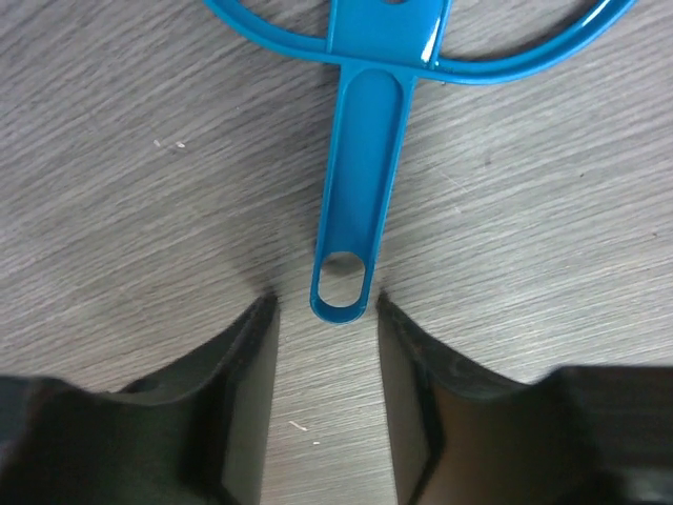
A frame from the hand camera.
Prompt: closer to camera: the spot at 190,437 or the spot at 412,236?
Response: the spot at 190,437

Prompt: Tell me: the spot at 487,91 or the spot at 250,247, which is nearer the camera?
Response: the spot at 487,91

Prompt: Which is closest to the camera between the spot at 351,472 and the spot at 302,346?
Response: the spot at 302,346

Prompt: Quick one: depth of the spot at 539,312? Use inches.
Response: about 5.9 inches

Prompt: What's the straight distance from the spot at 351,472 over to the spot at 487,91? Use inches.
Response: about 8.2 inches

